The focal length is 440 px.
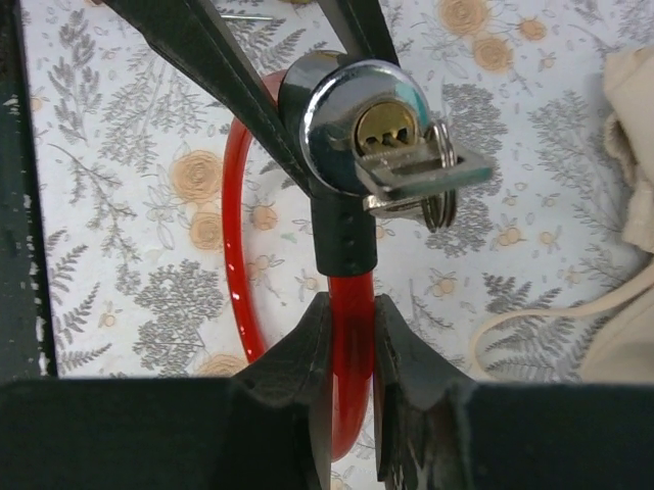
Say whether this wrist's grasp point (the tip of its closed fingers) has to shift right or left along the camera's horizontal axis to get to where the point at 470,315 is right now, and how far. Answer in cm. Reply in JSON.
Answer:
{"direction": "right", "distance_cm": 8.9}

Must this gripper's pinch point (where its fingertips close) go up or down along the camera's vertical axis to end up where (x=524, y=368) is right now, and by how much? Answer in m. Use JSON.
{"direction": "down", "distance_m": 0.063}

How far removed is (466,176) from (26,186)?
358 mm

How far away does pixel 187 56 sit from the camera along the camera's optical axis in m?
0.096

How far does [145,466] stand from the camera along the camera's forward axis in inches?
1.23

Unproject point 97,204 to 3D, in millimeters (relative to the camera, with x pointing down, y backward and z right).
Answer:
(-29, -326, -163)

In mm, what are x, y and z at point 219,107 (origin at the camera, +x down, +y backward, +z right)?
(-102, -334, -79)

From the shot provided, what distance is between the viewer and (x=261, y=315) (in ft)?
1.001

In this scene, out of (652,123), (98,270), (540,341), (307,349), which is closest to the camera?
(307,349)

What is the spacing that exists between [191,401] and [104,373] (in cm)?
31.3

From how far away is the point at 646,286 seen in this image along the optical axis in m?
0.266

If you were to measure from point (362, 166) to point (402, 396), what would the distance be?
0.038 m

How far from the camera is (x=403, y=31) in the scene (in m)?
0.337

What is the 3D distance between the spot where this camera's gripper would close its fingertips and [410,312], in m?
0.160

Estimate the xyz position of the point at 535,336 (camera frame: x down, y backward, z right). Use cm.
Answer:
(6.2, -29.0, 14.3)

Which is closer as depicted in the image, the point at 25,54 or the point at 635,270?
the point at 635,270

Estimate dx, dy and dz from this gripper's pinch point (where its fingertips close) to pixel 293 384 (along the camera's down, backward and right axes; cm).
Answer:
(0.4, 7.4, -1.5)

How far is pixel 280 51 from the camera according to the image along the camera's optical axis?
340 millimetres

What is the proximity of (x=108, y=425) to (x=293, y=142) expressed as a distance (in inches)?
3.37

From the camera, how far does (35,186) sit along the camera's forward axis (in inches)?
13.04

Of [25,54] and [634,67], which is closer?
[634,67]

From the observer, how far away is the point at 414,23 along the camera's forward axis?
33.8cm

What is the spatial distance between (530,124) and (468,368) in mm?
184

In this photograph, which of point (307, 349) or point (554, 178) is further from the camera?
point (554, 178)

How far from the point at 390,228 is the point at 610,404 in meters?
0.281

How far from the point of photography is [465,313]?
296 mm

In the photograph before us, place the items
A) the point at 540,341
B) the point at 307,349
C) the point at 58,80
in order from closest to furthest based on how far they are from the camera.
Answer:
the point at 307,349 → the point at 540,341 → the point at 58,80
